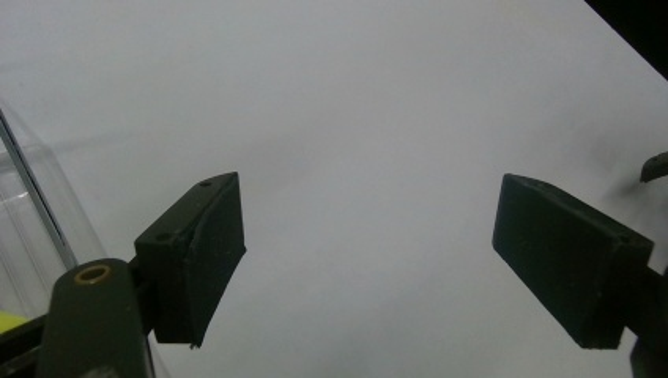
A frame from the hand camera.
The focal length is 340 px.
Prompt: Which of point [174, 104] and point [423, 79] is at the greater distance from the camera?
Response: point [423, 79]

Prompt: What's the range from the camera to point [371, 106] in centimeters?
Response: 27.1 centimetres

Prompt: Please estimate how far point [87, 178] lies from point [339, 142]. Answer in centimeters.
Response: 15.9 centimetres

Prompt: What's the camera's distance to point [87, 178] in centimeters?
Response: 19.7 centimetres

